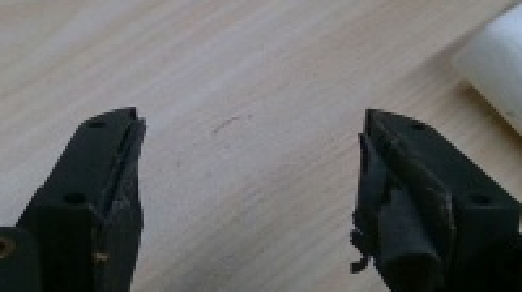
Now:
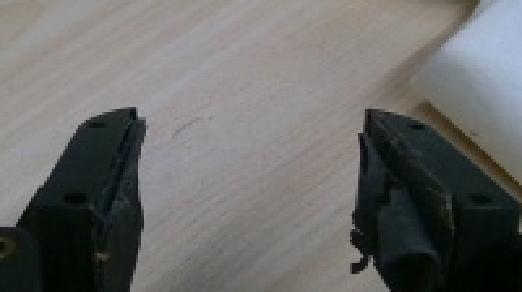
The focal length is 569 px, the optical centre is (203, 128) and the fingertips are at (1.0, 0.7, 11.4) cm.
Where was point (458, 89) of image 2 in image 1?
[499, 69]
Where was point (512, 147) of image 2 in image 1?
out of view
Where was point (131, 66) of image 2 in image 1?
[173, 61]
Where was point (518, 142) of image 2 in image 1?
out of view
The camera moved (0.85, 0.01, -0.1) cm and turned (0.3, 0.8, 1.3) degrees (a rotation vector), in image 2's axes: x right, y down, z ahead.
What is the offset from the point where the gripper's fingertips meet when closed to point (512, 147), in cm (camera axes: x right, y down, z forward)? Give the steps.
Same point in image 1: out of view, so can't triangulate
Depth by eye ~ 14.4 cm
Right of the camera = (x - centre x) * depth / focal length = (512 - 203) * 14.4 / 569 = 7.8 cm
Down from the camera = (y - centre y) * depth / focal length = (147 - 128) * 14.4 / 569 = 0.5 cm
Offset = (right, down, depth) - fingertips = (7.8, 0.5, 14.4) - (1.0, 0.7, 11.4) = (6.8, -0.2, 3.0) cm
Between the fingers? no
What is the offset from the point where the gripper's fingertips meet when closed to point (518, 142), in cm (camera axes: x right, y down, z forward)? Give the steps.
Same point in image 1: out of view, so can't triangulate
Depth by eye ~ 14.3 cm
Right of the camera = (x - centre x) * depth / focal length = (518 - 203) * 14.3 / 569 = 7.9 cm
Down from the camera = (y - centre y) * depth / focal length = (142 - 128) * 14.3 / 569 = 0.4 cm
Offset = (right, down, depth) - fingertips = (7.9, 0.4, 14.3) - (1.0, 0.7, 11.4) = (6.9, -0.3, 2.9) cm
Between the fingers? no
